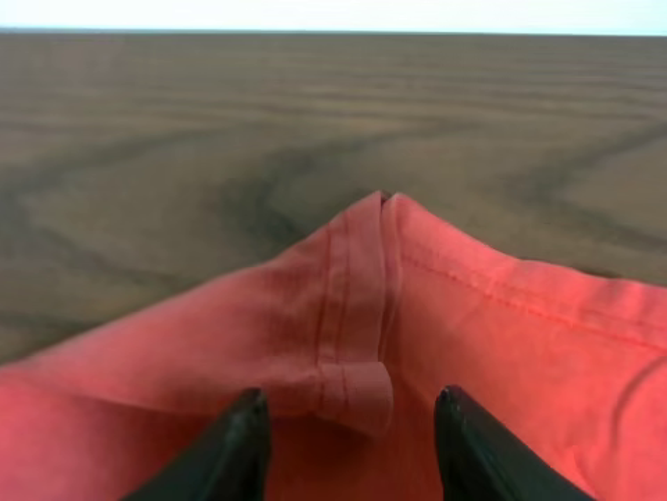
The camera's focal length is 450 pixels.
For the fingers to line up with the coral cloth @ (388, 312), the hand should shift 1 centimeter right.
